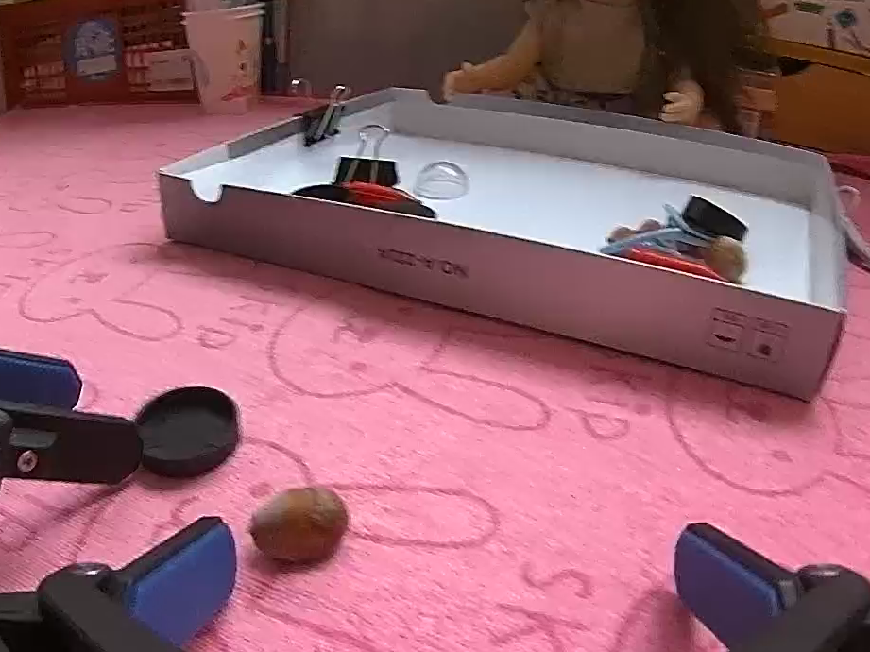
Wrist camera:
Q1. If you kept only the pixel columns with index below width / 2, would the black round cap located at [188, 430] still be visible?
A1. yes

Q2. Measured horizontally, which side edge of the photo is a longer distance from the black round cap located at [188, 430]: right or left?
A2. right

